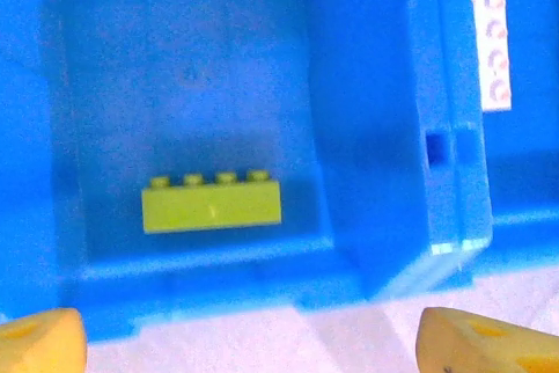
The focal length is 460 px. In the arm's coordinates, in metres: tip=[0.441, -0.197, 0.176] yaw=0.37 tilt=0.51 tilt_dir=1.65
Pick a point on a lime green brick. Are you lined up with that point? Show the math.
Lime green brick: pixel (212, 205)
Where the gripper would land: (204, 239)
Offset right in the image ≈ 0.002 m
Offset up in the image ≈ 0.019 m
Image right, in the arm's axes = (cos(yaw), sin(yaw)) = (cos(0.37), sin(0.37)) = (0.932, 0.362)
Image up, in the arm's axes = (-sin(yaw), cos(yaw)) = (-0.362, 0.932)
Move = offset right × image right + offset up × image up = 0.002 × (0.932, 0.362) + 0.019 × (-0.362, 0.932) = (-0.005, 0.018) m
Goal = tip + move = (0.441, -0.197) + (-0.005, 0.018) = (0.436, -0.179) m
Distance to move = √((-0.005)² + 0.018²) = 0.019 m
Lined up (within 0.02 m)? 0.019 < 0.02, so yes
